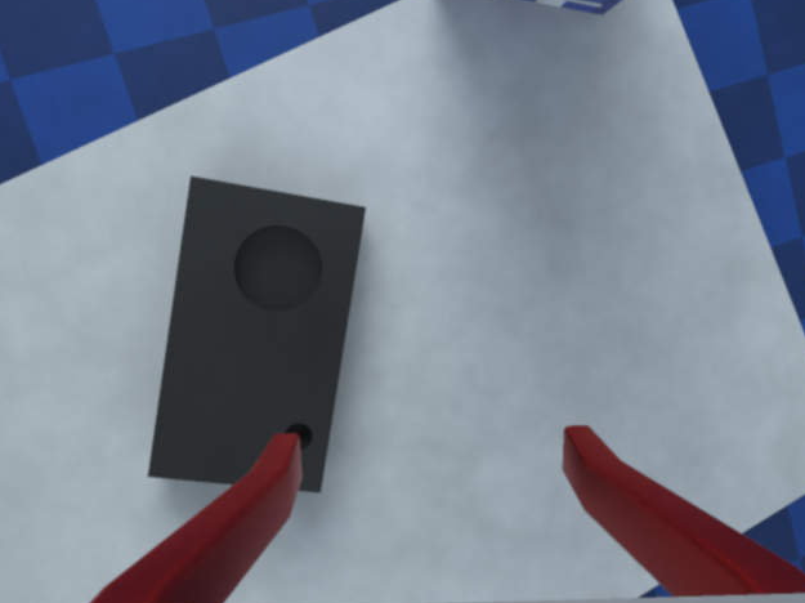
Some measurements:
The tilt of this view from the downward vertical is 11 deg.
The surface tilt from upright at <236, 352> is 90 deg.
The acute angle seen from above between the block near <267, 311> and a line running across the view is 81 deg.
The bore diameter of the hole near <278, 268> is 4 cm.
